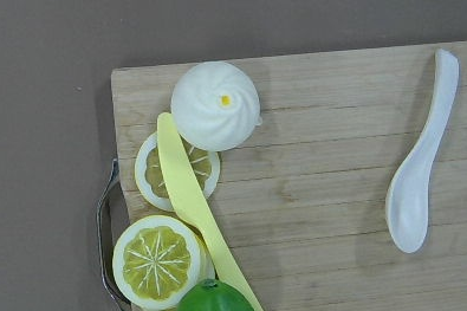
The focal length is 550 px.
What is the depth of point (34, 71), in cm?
38.8
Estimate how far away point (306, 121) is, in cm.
38.7
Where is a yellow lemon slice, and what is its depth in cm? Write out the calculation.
Position in the image: (160, 258)
Endpoints: (124, 294), (190, 228)
Size in pixels = √((190 - 124)² + (294 - 228)²) = 93 px
Physical size ≈ 5.9 cm
Depth = focal length × physical size / size in pixels = 550 × 5.9 / 93 = 34.9 cm
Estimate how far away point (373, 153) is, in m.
0.389
